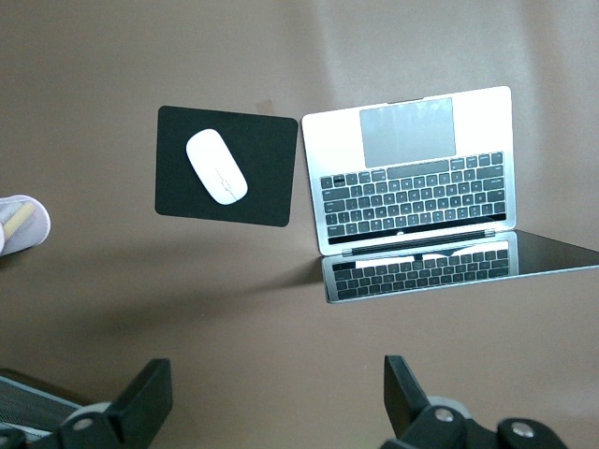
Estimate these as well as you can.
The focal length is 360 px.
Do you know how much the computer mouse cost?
I can't tell its price from here.
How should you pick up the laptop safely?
By its base, not the screen
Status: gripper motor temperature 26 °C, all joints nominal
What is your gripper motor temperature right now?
26 °C
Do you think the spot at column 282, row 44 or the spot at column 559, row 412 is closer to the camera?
the spot at column 282, row 44
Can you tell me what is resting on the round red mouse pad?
The mouse pad is actually black and rectangular, and a white mouse is on it.
